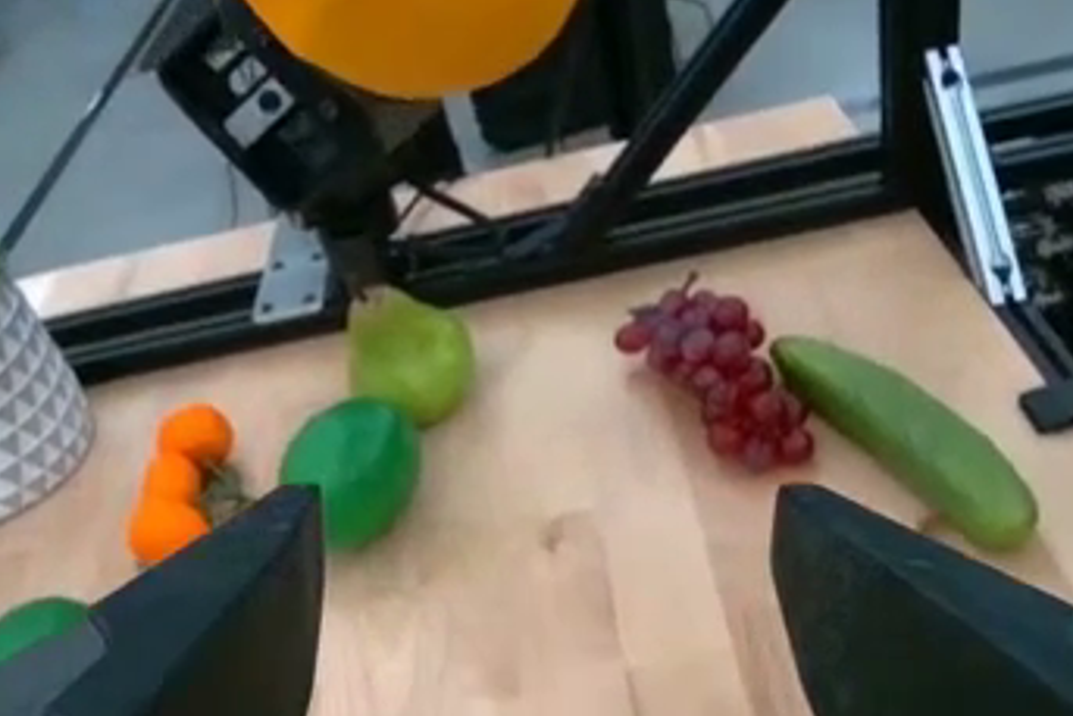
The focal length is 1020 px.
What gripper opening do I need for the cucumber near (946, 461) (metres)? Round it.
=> 0.04 metres or so.
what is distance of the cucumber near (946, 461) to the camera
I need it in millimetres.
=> That's 444 millimetres.
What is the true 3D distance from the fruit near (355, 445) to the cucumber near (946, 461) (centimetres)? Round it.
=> That's roughly 27 centimetres.
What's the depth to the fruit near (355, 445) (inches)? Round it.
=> 20 inches from the camera.
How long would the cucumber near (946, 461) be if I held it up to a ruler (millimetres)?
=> That's around 147 millimetres.
